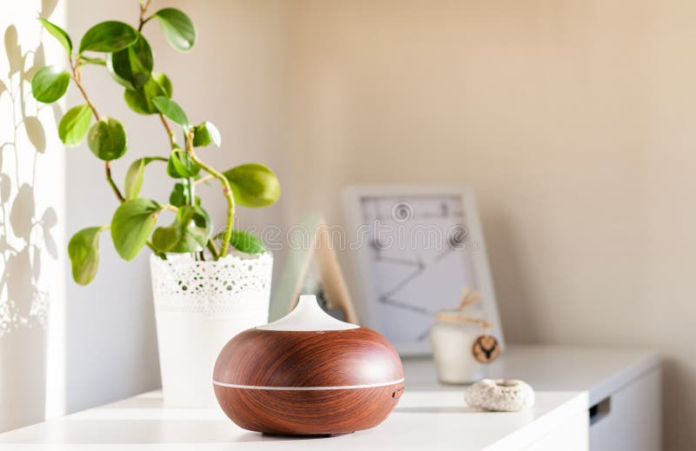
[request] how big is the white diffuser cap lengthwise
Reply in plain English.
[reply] Measured end to end, the white diffuser cap is approximately 9 cm.
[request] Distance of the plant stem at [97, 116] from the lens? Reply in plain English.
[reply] The camera sees the plant stem at [97, 116] at a depth of 139 cm.
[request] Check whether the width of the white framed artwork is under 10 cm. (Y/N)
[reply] N
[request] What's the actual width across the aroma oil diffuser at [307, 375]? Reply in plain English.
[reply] The aroma oil diffuser at [307, 375] measures 16 cm across.
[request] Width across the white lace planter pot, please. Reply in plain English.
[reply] To fit around the white lace planter pot, the fingers should spread 11 cm.
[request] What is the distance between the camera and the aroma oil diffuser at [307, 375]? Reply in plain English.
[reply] The depth of the aroma oil diffuser at [307, 375] is 120 cm.
